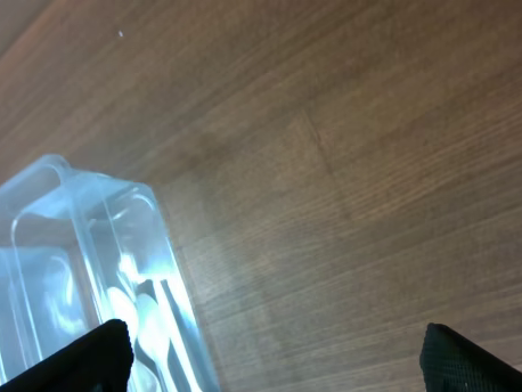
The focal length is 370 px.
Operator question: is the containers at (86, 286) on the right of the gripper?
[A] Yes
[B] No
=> [B] No
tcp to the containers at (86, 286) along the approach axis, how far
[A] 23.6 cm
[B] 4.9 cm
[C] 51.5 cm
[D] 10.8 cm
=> [A] 23.6 cm
